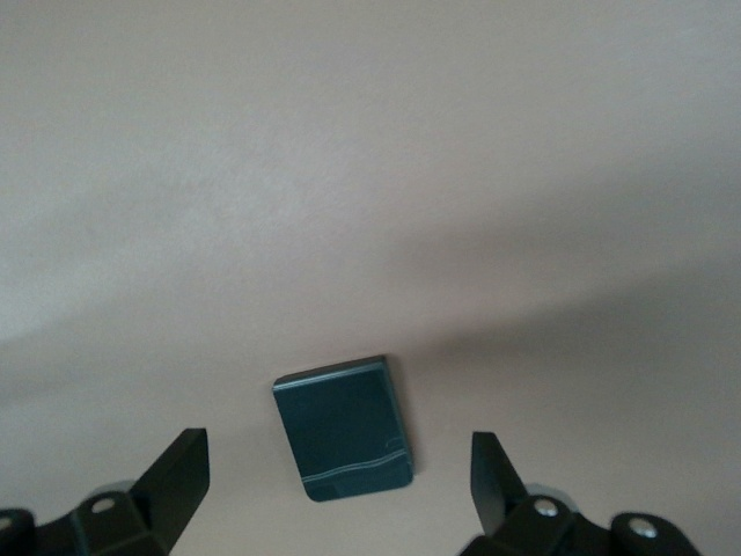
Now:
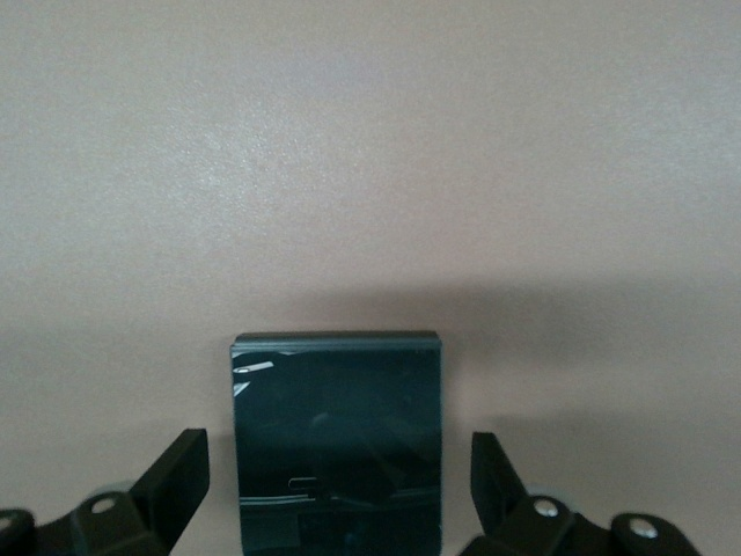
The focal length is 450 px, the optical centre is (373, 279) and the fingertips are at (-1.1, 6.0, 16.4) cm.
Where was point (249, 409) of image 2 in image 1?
[292, 425]
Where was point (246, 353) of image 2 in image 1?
[281, 392]
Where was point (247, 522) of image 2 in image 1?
[311, 491]
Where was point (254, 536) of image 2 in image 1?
[317, 498]
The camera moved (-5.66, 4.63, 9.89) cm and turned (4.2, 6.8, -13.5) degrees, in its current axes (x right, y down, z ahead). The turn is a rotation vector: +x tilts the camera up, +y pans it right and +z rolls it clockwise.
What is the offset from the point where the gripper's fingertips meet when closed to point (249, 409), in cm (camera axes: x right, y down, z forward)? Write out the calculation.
Match in image 1: (292, 425)
Lens distortion: small
Without the rotation = (292, 425) rotated by (-4.2, -6.8, 13.5) degrees = (195, 437)
Parallax in x = 195 − 249 = -54 px
Pixels from centre = 195 − 373 = -178 px
Depth = (focal length × move right − pixels from centre × move ahead) / parallax = (450 × (-5.66) − (-178) × 9.89) / (-54) = (-2547 − (-1760.42)) / (-54) = -786.58 / (-54) = 14.6 cm
Right of the camera = (x − centre x) × depth / focal length = (249 − 373) × 14.6 / 450 = -4.0 cm
Down from the camera = (y − centre y) × depth / focal length = (409 − 279) × 14.6 / 450 = 4.2 cm
From the fingertips = (right, down, depth) − fingertips = (-4.0, 4.2, 14.6) − (-1.1, 6.0, 16.4) = (-2.9, -1.8, -1.8) cm
Between the fingers? no
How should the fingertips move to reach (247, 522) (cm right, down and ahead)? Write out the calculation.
Match in image 1: (311, 491)
Lens distortion: small
Without the rotation = (311, 491) rotated by (-4.2, -6.8, 13.5) degrees = (197, 511)
Parallax in x = 197 − 247 = -50 px
Pixels from centre = 197 − 373 = -176 px
Depth = (focal length × move right − pixels from centre × move ahead) / parallax = (450 × (-5.66) − (-176) × 9.89) / (-50) = (-2547 − (-1740.64)) / (-50) = -806.36 / (-50) = 16.1 cm
Right of the camera ≈ -4.6 cm
Down from the camera ≈ 8.8 cm
From the fingertips = (right, down, depth) − fingertips = (-4.6, 8.8, 16.1) − (-1.1, 6.0, 16.4) = (-3.5, 2.8, -0.3) cm
Between the fingers? no
